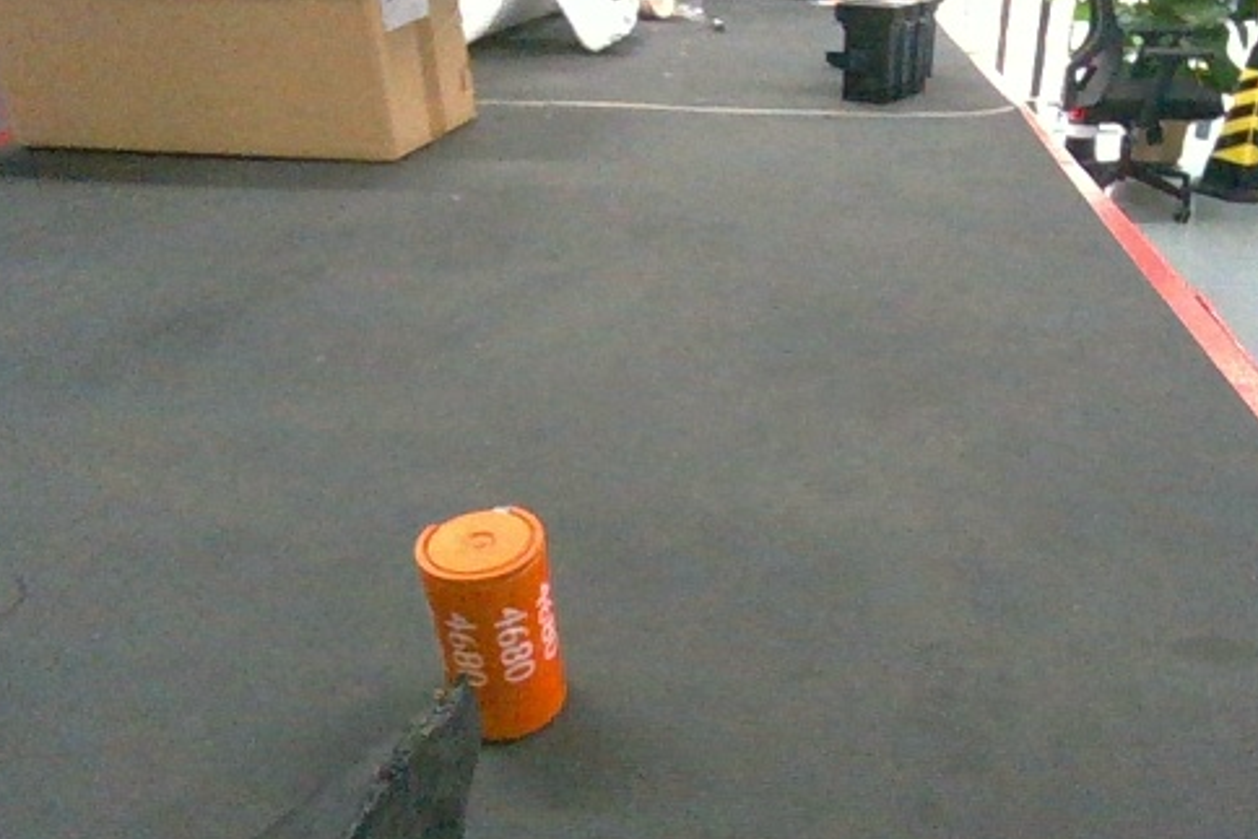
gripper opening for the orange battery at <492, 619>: 4.2 cm
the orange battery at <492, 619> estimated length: 8.8 cm
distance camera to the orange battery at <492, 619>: 36.7 cm
